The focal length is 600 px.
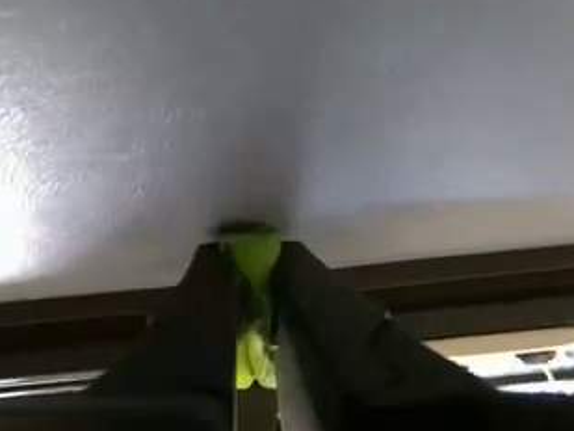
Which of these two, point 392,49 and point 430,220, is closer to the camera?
point 392,49

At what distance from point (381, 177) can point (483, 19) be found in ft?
0.150

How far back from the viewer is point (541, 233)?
0.517 feet

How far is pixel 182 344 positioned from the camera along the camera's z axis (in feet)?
0.223

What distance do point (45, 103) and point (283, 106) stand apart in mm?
35

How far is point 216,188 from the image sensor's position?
11.3 centimetres

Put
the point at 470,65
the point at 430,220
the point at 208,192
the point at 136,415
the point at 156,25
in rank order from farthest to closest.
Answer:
the point at 430,220, the point at 208,192, the point at 470,65, the point at 156,25, the point at 136,415

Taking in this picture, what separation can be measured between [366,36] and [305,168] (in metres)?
0.037

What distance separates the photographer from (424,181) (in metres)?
0.124

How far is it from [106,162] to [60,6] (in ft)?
0.131

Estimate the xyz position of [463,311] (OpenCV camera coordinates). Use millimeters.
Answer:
(41, 23, 157)

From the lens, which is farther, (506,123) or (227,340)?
(506,123)

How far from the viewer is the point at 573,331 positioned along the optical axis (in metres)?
0.157

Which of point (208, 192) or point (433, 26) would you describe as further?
point (208, 192)

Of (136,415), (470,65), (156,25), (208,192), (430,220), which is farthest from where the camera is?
(430,220)

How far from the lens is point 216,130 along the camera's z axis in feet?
0.307

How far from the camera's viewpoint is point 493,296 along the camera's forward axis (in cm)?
15.8

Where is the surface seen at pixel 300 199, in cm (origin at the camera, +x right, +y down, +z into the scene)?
(0.2, -0.3, 12.3)

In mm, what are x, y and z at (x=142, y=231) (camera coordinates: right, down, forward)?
(-31, 3, 126)

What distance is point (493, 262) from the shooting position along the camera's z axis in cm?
15.8

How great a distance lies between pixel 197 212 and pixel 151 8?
0.202 feet

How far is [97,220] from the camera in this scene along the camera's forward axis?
4.65 inches

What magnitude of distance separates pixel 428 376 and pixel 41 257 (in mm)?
94
